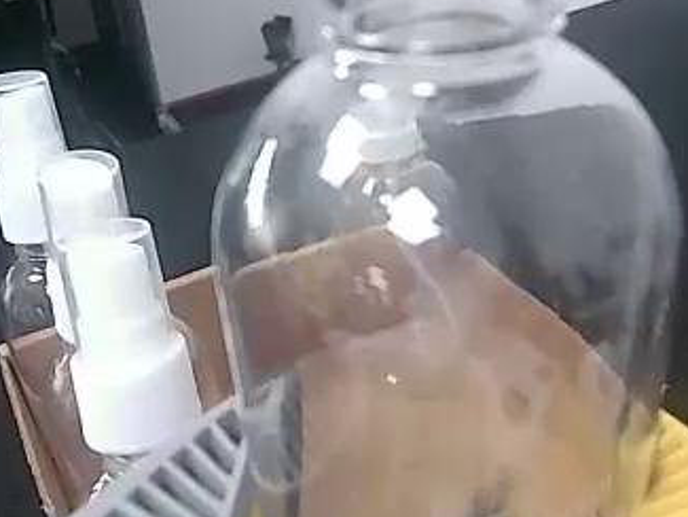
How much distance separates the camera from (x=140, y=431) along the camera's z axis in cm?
20.1

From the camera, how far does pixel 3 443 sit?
0.370 m

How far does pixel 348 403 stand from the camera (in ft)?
0.302

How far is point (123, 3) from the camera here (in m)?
1.662

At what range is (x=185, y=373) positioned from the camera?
0.669 ft

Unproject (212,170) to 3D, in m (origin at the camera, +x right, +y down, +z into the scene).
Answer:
(-0.071, -0.047, 0.522)

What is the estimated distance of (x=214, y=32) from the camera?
5.511ft

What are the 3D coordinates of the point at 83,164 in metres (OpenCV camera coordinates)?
(-0.062, -0.022, 0.233)

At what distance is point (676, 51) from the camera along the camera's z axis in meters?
0.580

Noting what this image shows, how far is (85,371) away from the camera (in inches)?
7.86

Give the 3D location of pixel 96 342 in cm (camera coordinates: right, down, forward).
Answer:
(-4.9, 1.7, 19.7)

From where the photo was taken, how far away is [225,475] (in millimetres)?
107
